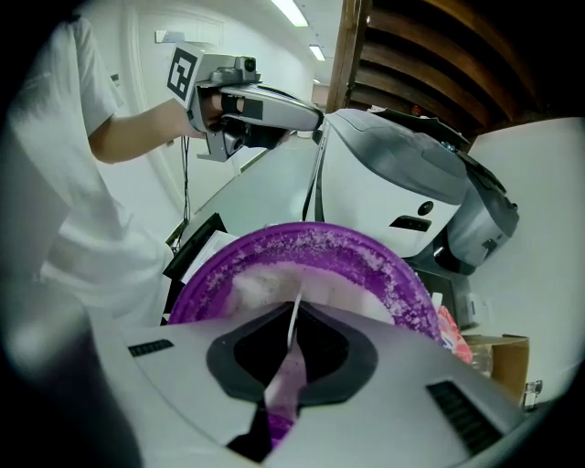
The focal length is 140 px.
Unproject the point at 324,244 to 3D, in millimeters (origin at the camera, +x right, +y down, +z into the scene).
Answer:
(27, 9, 123)

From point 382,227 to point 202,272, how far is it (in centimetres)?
44.8

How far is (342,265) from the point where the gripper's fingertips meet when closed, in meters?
0.061

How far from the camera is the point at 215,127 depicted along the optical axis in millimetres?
132

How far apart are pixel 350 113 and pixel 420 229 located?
453mm

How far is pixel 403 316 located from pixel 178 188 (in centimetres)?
157.8

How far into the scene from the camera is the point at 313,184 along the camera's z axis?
2.028 ft

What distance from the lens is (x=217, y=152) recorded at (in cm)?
16.3

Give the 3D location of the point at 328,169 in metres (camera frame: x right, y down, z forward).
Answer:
(0.114, -0.225, 0.447)

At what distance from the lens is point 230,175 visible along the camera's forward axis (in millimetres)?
1632

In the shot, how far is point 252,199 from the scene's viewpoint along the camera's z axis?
59.56 inches

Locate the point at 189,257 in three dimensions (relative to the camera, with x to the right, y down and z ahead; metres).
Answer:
(-0.258, 0.057, 0.284)

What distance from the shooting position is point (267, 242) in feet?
0.380

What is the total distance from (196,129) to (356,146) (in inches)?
13.16

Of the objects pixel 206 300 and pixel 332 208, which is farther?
pixel 332 208

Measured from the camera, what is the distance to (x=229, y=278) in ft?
0.364

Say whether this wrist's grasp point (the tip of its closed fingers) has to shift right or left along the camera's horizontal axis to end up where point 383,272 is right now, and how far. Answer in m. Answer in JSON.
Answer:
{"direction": "right", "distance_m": 0.078}

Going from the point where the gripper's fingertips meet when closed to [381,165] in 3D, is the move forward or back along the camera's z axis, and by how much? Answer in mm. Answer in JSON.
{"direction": "forward", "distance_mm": 164}

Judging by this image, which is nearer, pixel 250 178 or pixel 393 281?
pixel 393 281

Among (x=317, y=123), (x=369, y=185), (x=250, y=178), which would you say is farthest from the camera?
(x=250, y=178)

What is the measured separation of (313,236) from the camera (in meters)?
0.120

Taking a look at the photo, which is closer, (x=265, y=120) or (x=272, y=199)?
(x=265, y=120)

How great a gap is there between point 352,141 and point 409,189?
0.190 metres

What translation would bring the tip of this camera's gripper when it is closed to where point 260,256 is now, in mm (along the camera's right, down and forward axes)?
(-23, -34, 10)

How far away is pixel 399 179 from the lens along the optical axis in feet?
0.878

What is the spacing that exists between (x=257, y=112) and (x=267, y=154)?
8.282ft

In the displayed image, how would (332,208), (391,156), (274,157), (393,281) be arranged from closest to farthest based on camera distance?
1. (393,281)
2. (391,156)
3. (332,208)
4. (274,157)
